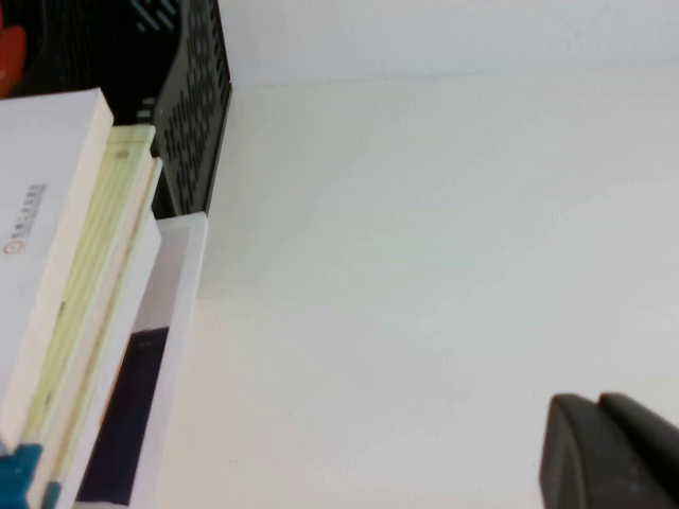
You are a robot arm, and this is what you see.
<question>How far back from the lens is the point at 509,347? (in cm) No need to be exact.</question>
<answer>33 centimeters.</answer>
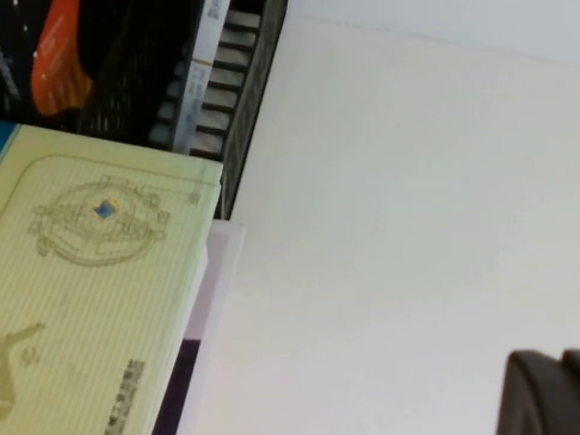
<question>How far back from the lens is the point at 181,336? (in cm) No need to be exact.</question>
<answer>36 centimeters.</answer>
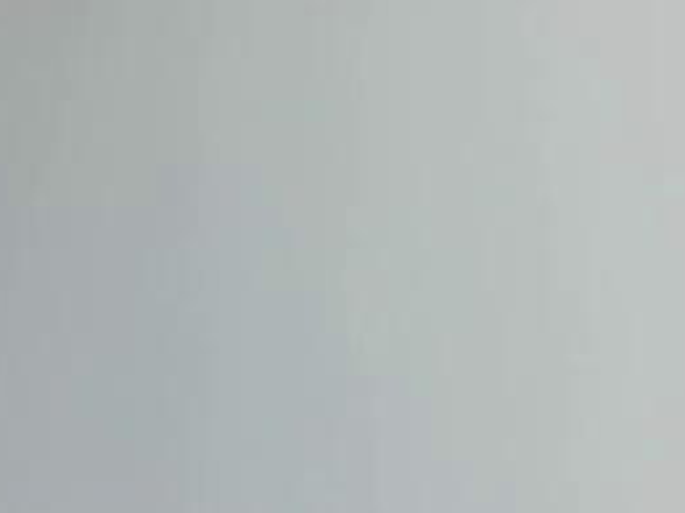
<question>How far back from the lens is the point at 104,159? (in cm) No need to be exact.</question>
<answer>46 centimeters.</answer>
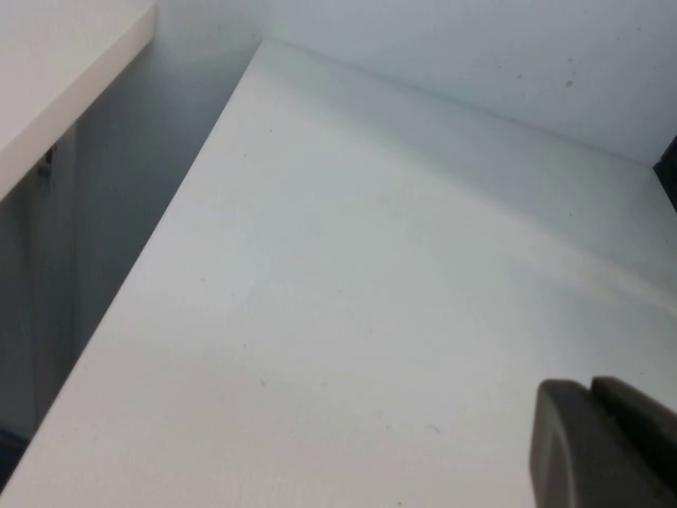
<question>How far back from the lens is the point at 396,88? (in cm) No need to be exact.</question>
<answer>53 centimeters.</answer>
